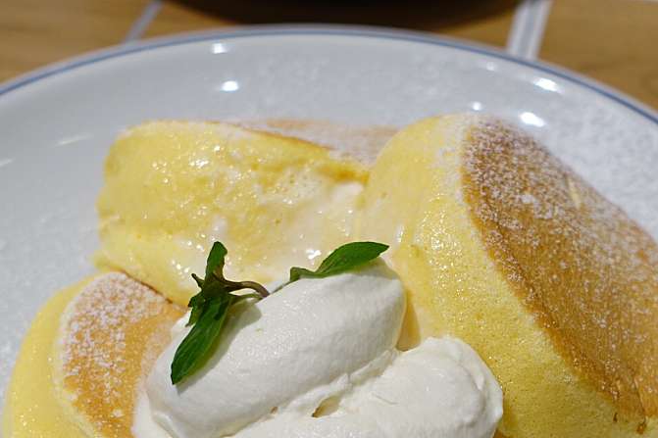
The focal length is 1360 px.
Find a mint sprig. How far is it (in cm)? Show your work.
Location: (226, 298)
Edges: (171, 365), (373, 241)
Apparent size = √((373 − 171)² + (365 − 241)²) = 237 px
Actual size ≈ 5.7 cm
Depth = focal length × actual size / apparent size = 1360 × 5.7 / 237 = 32.7 cm
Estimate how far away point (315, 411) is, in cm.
32.1
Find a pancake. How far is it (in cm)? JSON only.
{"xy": [545, 300], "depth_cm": 34.2}
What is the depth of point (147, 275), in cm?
38.3
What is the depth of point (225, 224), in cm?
37.9
